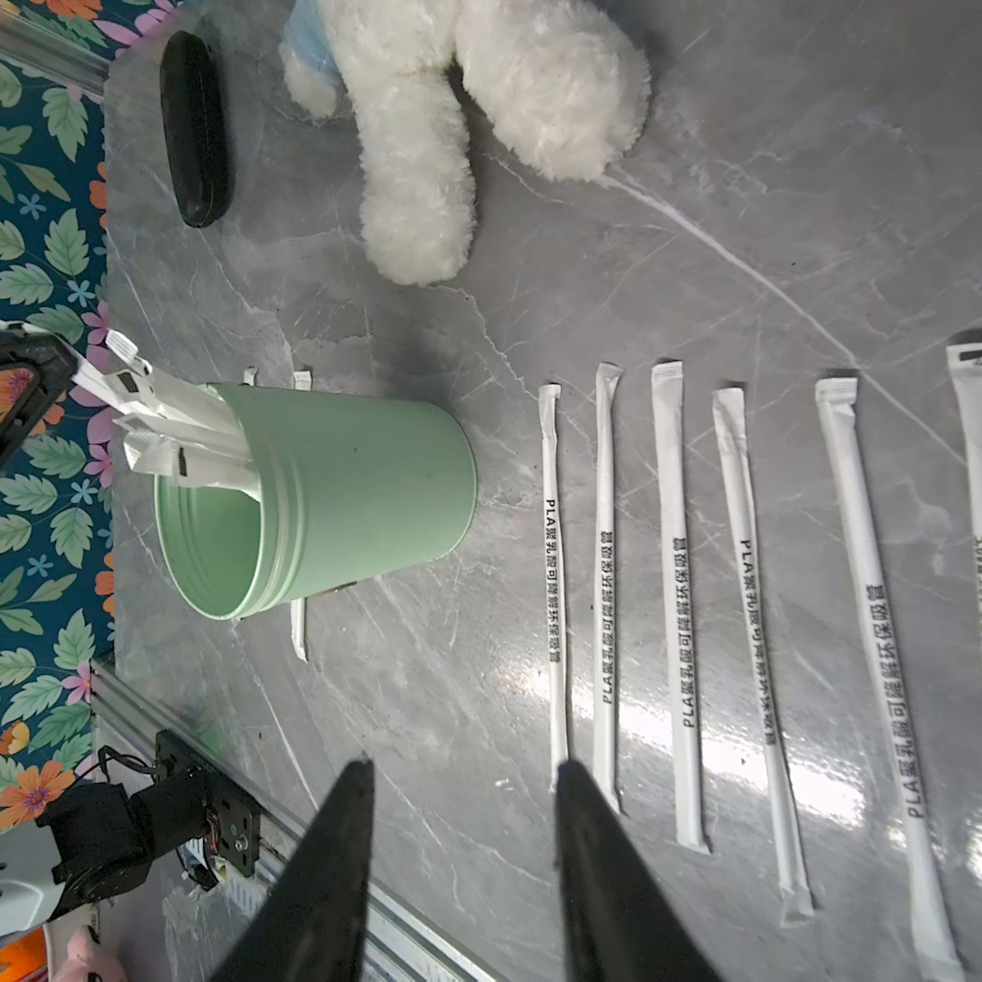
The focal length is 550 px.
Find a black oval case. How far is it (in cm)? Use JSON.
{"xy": [193, 129], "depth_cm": 49.3}
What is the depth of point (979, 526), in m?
0.210
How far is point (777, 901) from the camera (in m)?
0.262
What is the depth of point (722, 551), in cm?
27.0
